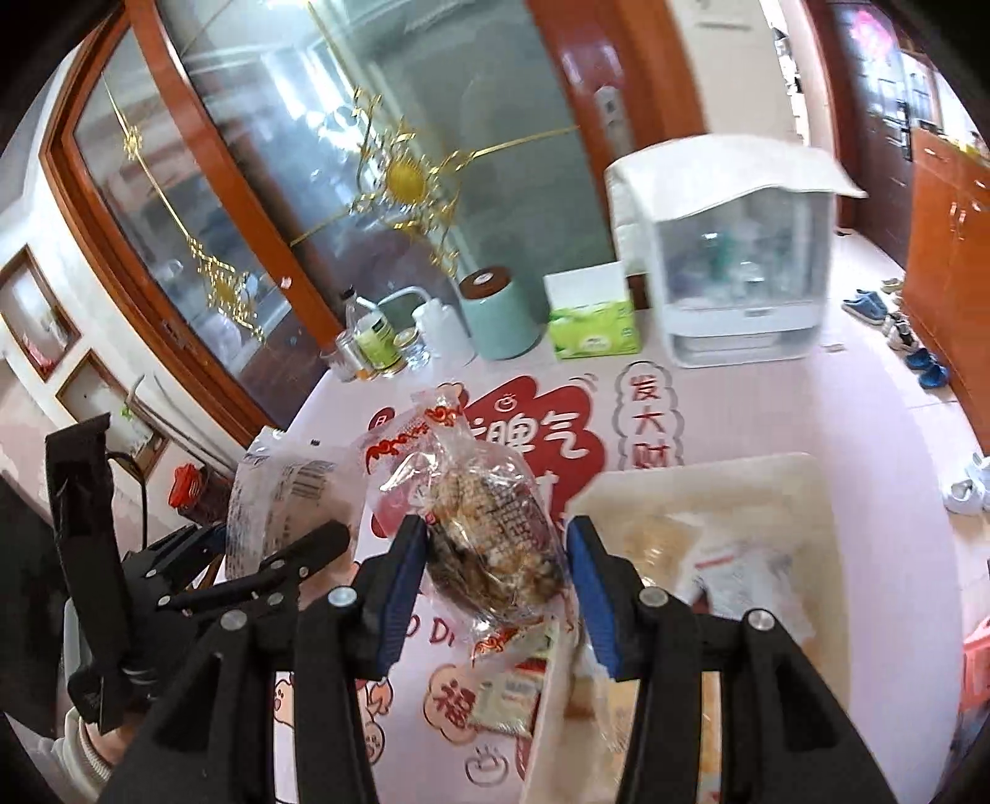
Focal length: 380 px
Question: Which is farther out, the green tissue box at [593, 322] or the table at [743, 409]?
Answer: The green tissue box.

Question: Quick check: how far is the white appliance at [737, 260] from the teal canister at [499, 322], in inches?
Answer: 14.4 inches.

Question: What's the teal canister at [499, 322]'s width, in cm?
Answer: 10.4 centimetres.

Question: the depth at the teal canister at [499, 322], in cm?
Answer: 58.1 centimetres.

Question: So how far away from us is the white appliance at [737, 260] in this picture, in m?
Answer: 0.349 metres.

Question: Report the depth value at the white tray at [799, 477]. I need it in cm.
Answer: 26.9 centimetres.

